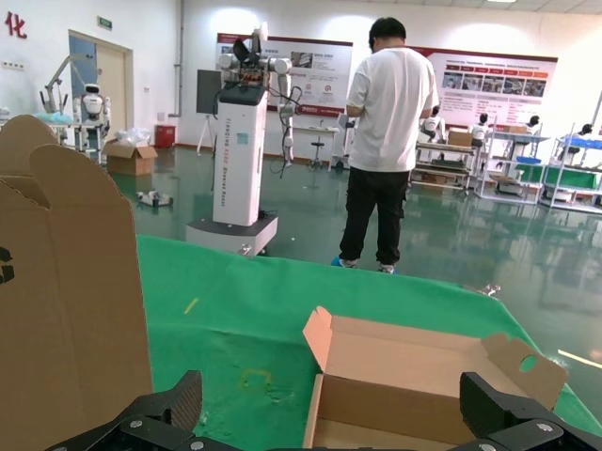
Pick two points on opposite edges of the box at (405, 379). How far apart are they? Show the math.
Actual span ≈ 27.8 cm
Endpoints: (316, 377), (564, 385)
Span in pixels = √((564 - 316)² + (385 - 377)²) = 248 px
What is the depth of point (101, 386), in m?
0.23
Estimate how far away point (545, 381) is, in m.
0.42
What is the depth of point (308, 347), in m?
0.51
